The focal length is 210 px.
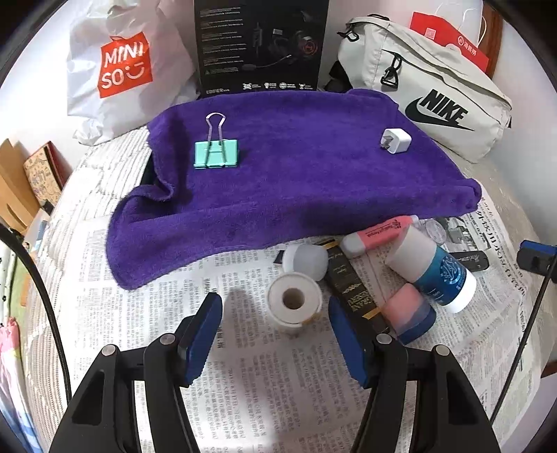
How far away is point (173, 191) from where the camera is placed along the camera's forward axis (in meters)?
0.153

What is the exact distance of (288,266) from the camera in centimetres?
12.8

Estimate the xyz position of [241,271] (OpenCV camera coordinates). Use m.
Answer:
(-0.024, 0.020, 0.145)

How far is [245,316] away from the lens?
0.128m

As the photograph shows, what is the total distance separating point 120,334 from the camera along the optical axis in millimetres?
111

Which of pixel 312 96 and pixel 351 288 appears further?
pixel 312 96

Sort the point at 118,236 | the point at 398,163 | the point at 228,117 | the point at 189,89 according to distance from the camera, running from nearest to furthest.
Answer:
1. the point at 118,236
2. the point at 398,163
3. the point at 228,117
4. the point at 189,89

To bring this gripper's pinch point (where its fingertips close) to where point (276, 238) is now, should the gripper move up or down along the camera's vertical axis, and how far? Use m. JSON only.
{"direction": "up", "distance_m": 0.038}

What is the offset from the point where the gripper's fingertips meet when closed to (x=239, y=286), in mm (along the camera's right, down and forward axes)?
(-24, -5, 8)

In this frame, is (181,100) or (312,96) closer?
(312,96)

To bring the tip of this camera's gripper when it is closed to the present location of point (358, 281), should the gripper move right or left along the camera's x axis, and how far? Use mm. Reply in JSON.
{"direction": "right", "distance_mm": 56}

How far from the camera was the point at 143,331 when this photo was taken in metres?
0.116

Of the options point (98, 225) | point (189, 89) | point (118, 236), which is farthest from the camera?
point (189, 89)

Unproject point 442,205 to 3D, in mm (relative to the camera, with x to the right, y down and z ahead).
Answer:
(166, -36, 161)

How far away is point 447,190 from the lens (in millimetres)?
150

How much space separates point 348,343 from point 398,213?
0.408 ft

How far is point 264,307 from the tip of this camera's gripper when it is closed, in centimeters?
1.0

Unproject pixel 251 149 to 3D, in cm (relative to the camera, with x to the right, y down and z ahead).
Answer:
(-2.5, -9.8, 20.9)

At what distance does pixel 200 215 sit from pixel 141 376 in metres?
0.095

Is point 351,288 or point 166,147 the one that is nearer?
point 351,288

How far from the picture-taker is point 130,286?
0.422 feet

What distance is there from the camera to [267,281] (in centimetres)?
14.2

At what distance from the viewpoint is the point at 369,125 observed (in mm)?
259

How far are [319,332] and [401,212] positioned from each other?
0.119m

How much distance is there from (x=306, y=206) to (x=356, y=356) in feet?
0.300

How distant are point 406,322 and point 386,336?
52 mm

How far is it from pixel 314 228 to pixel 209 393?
0.127 m
